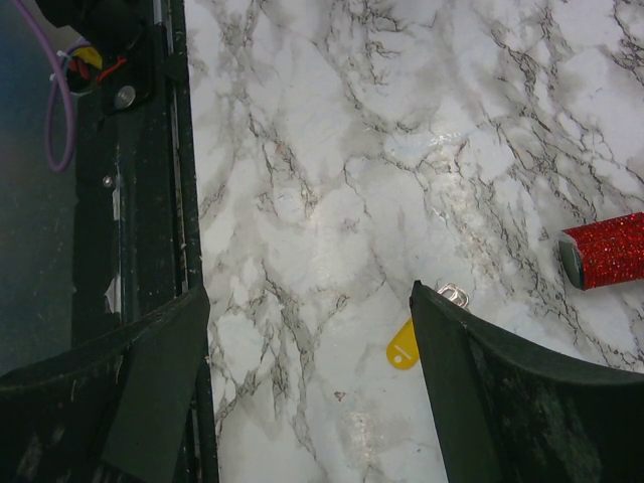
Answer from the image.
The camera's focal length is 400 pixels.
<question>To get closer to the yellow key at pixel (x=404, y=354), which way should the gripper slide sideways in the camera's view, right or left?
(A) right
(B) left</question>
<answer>A</answer>
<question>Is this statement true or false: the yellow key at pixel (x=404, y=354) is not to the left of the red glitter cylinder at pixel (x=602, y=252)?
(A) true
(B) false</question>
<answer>B</answer>
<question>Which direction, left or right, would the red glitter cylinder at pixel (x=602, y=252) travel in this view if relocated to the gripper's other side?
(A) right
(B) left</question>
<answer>B</answer>
